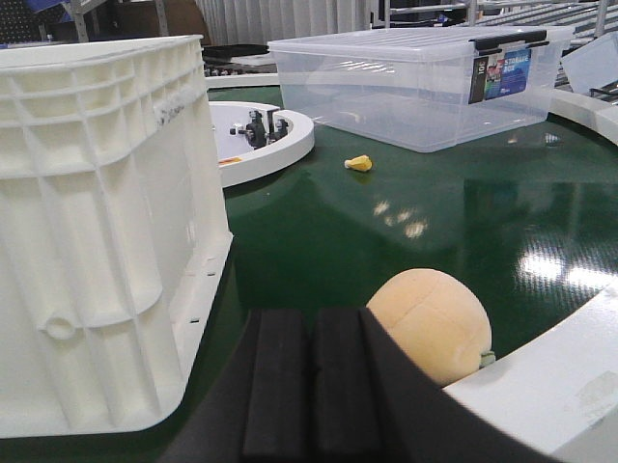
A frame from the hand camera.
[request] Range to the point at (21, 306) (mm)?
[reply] 267 millimeters.
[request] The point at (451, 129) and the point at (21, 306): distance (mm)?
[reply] 726 millimeters.
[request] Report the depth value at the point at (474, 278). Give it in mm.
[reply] 445 millimeters.
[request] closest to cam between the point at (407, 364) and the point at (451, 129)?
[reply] The point at (407, 364).
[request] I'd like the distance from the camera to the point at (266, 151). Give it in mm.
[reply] 768 millimeters.
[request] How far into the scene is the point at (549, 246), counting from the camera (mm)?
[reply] 490 millimeters.
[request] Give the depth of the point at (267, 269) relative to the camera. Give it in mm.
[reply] 492 millimeters.
